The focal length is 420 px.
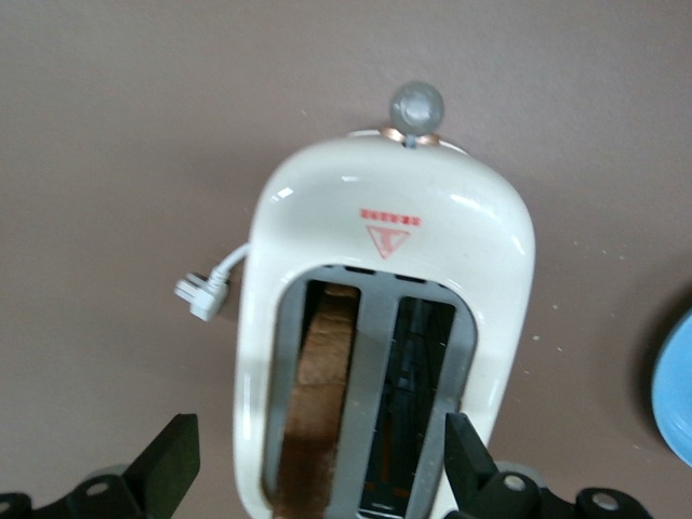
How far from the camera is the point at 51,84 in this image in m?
0.331

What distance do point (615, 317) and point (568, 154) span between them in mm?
137

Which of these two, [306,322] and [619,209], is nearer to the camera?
[306,322]

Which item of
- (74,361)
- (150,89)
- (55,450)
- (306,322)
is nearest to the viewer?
(306,322)

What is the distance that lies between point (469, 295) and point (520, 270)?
23mm

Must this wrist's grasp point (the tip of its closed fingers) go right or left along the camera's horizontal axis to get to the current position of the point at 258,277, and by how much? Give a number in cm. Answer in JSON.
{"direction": "left", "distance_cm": 3.0}

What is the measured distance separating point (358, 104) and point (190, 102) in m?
0.130

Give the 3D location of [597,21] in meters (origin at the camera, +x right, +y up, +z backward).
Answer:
(0.164, 0.161, -0.274)

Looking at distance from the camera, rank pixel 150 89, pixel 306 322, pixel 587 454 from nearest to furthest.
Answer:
pixel 306 322 < pixel 150 89 < pixel 587 454

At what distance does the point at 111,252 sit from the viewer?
1.213ft

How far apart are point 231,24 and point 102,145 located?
0.146 metres

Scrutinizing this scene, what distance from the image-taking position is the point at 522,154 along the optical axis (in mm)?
304

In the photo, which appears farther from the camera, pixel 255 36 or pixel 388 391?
pixel 255 36

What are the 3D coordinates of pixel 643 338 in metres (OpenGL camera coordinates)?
(0.236, -0.060, -0.333)

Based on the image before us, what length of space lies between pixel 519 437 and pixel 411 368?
0.754ft

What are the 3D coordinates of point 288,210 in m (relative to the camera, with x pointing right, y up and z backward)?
(-0.025, 0.022, -0.173)

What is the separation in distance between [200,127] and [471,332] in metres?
0.262

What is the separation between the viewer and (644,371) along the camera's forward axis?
34.1 cm

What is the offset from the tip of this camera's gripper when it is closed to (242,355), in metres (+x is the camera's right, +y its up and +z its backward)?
(-0.041, 0.019, -0.036)

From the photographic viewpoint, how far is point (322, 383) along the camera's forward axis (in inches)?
7.59

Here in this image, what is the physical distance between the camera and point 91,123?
337mm

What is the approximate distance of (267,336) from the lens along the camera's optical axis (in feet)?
0.632

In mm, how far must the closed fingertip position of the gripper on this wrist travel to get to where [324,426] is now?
38

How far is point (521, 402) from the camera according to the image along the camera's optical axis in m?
0.365

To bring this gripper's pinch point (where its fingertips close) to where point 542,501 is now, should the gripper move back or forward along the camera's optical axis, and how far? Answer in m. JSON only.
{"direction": "back", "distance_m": 0.066}

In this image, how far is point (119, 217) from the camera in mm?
359

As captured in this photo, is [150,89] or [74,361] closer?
[150,89]
